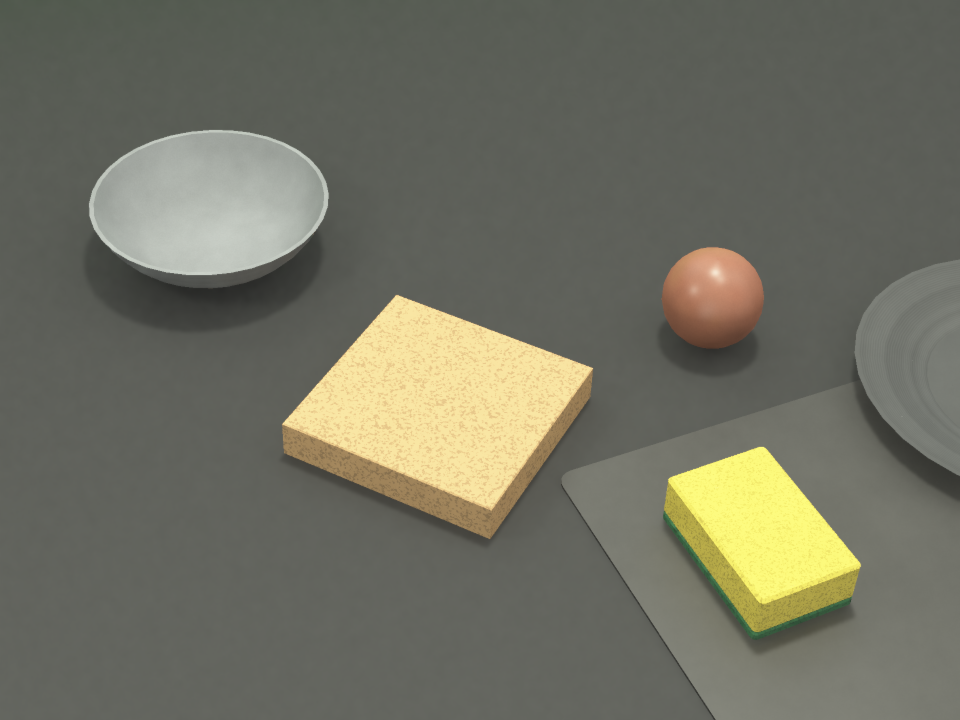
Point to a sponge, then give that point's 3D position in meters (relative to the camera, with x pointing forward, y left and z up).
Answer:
(760, 542), at (0.977, -0.159, -0.103)

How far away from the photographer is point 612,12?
1.459m

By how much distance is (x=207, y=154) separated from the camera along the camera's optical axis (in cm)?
124.4

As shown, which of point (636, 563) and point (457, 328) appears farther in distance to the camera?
point (457, 328)

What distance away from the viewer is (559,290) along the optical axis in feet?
3.905

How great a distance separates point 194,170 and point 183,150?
0.016 metres

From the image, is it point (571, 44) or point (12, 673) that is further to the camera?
point (571, 44)

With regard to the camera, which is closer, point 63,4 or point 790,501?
point 790,501

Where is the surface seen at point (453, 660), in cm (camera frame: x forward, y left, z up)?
(95.5, 1.5, -16.7)

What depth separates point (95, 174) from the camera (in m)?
1.272

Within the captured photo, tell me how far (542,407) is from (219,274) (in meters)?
0.233

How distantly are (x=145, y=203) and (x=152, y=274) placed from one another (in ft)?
0.341

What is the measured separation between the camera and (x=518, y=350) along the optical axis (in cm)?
110.4

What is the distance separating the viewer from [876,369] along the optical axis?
1116mm

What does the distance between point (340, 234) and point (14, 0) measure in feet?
1.378

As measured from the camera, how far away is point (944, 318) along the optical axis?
3.825ft

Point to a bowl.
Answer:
(209,207)

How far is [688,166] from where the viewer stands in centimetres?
130.1

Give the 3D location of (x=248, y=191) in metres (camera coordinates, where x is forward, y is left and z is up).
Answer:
(1.242, 0.167, 0.121)
